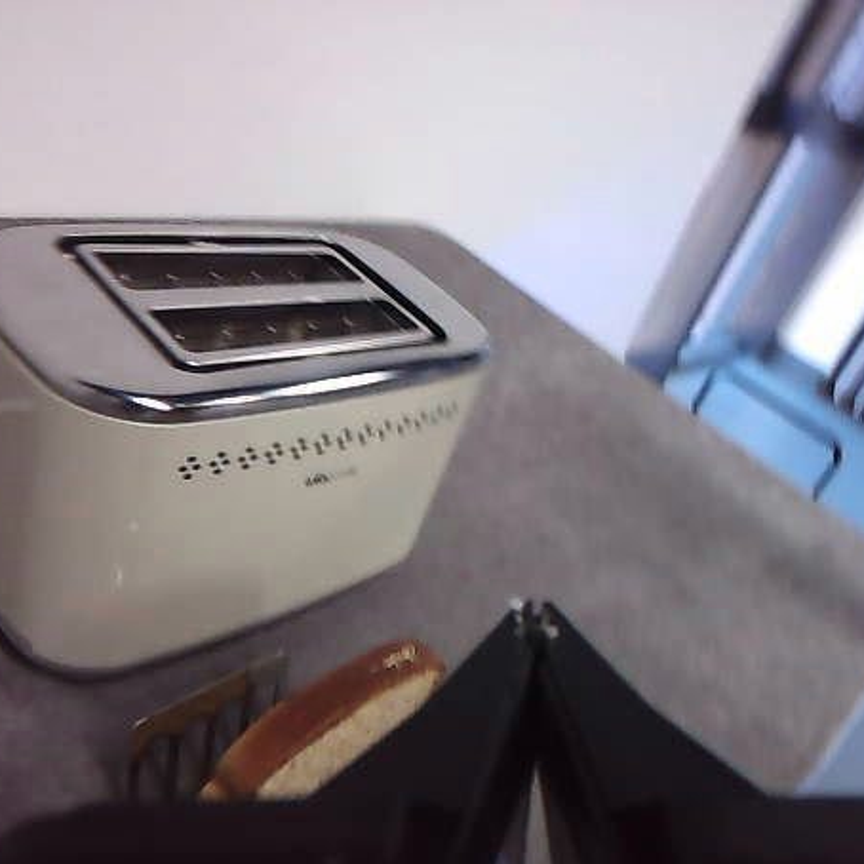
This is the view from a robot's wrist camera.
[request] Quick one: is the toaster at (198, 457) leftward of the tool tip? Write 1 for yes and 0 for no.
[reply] 1
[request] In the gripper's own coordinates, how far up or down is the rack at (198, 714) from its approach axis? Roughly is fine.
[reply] 20 cm down.
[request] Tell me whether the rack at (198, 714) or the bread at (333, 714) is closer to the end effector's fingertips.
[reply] The bread.
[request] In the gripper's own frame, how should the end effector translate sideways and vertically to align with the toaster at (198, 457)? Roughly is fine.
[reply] 14 cm to the left, then 6 cm down.
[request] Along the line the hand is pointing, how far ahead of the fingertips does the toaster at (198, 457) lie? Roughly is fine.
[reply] 24 cm.
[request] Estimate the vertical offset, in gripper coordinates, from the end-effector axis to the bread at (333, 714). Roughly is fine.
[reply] 12 cm down.
